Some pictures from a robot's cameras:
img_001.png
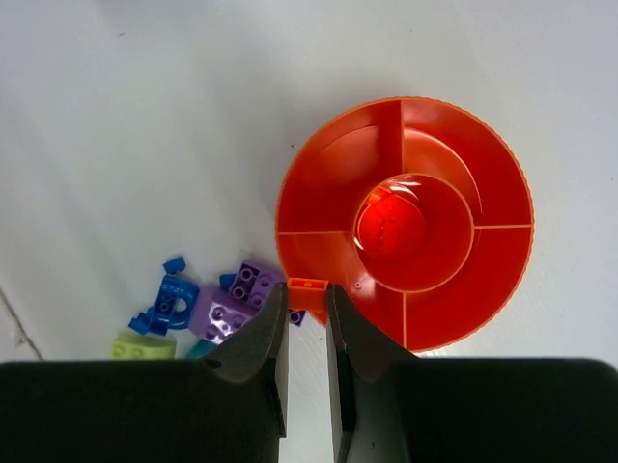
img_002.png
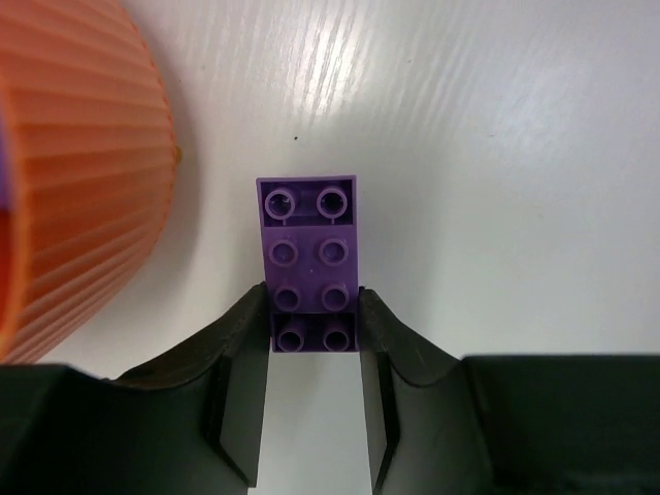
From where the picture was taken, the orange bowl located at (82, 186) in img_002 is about 3.7 in away.
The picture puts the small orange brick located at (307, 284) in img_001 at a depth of 5.7 in.
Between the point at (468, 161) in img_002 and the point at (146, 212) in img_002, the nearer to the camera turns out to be the point at (146, 212) in img_002.
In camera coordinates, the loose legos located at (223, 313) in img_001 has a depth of 11.2 in.
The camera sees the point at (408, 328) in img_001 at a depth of 9.6 in.
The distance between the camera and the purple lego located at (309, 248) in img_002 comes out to 5.2 in.
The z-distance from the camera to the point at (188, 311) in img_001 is 12.3 in.
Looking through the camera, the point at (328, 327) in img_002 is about 5.5 in away.
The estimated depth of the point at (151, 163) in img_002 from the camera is 5.0 in.
